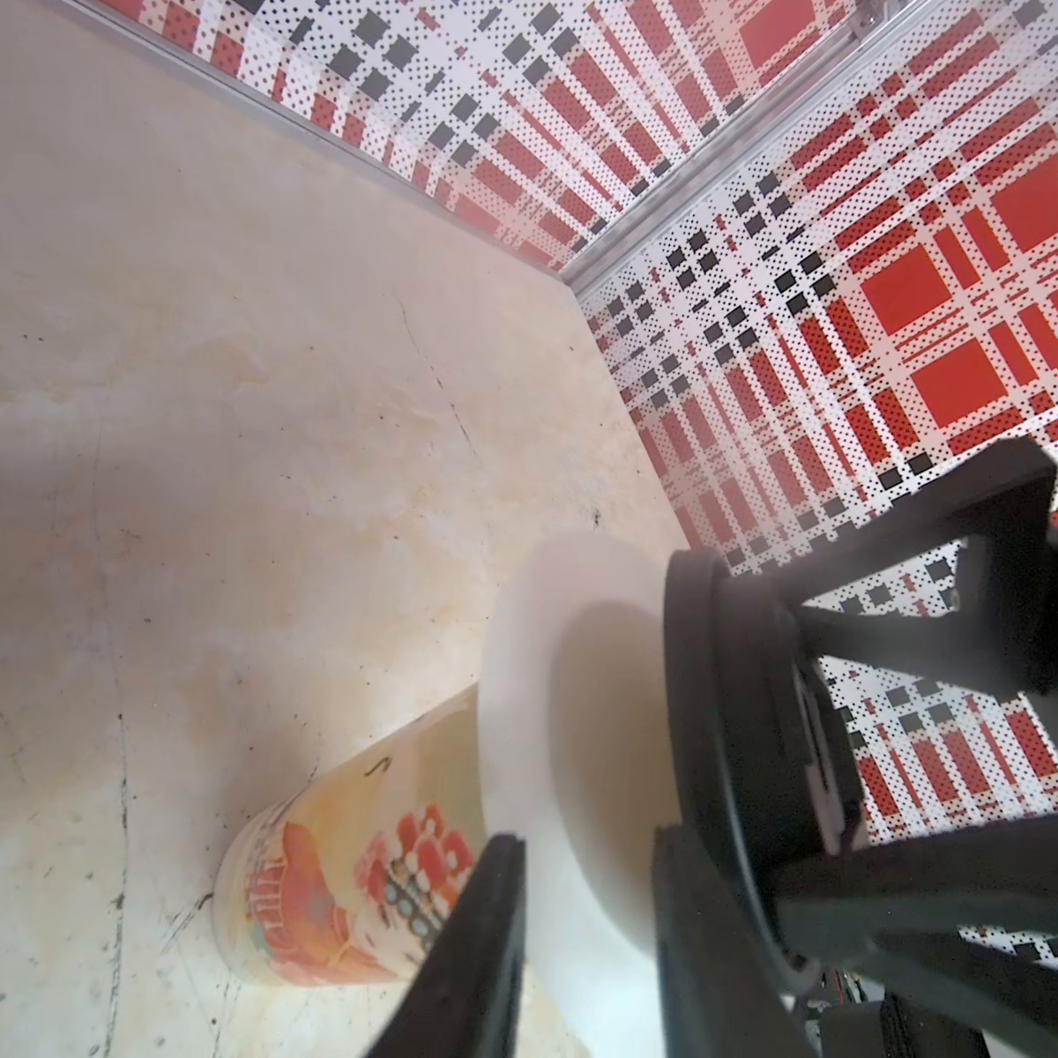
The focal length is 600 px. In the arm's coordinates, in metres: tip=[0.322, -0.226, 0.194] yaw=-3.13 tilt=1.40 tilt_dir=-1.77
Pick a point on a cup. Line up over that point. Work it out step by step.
Cup: pixel (363, 871)
Where the gripper would land: (113, 1027)
Error right in the picture ≈ 0.012 m
Error up in the picture ≈ 0.021 m
Picture right, in the arm's axes = (cos(yaw), sin(yaw)) = (cos(-3.13), sin(-3.13)) = (-1.000, -0.012)
Picture up, in the arm's axes = (-sin(yaw), cos(yaw)) = (0.012, -1.000)
Move = error right * picture right + error up * picture up = 0.012 * (-1.000, -0.012) + 0.021 * (0.012, -1.000) = (-0.012, -0.021) m
Goal = tip + move = (0.322, -0.226) + (-0.012, -0.021) = (0.310, -0.247) m
Length of the move = sqrt((-0.012)^2 + (-0.021)^2) = 0.024 m
Already lined up (within 0.02 m)? 0.024 >= 0.02, so no
